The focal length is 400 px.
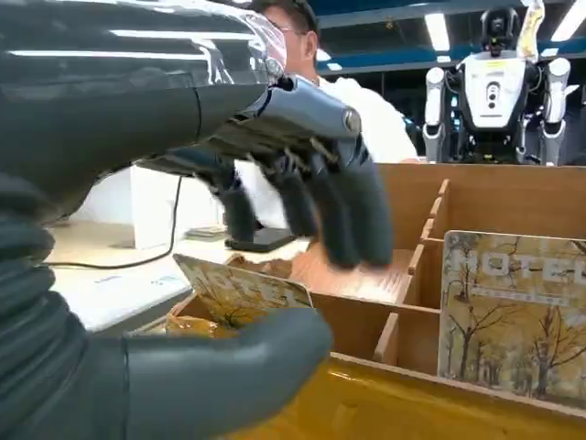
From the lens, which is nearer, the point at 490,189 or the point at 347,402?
the point at 347,402

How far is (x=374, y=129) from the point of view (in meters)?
0.752

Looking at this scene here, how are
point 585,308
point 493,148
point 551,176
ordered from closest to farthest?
point 585,308
point 551,176
point 493,148

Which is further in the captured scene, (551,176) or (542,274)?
(551,176)

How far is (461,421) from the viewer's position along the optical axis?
0.388 ft

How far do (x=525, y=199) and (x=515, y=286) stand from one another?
115 millimetres

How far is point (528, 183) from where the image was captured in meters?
0.224

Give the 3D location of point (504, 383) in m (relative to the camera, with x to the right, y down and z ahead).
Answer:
(0.079, 0.061, 0.141)

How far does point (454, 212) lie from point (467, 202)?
0.40 inches

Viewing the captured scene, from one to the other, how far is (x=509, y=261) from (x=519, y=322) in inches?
0.88

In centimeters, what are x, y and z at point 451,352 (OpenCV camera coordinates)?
(6.1, 5.1, 14.9)

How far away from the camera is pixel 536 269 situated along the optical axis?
0.431 ft

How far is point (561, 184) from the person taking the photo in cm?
21.6

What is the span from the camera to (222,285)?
0.143m

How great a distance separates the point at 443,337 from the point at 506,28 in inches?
67.77

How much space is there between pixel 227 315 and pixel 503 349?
105 millimetres

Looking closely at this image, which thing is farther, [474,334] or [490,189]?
[490,189]

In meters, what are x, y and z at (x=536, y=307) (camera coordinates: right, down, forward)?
(0.085, 0.031, 0.133)

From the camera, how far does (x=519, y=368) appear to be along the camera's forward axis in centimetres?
13.8

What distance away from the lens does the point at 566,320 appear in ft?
0.424

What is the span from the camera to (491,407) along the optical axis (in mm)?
115

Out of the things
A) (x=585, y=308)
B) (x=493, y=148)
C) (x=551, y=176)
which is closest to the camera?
(x=585, y=308)

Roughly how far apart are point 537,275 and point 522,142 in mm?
1729
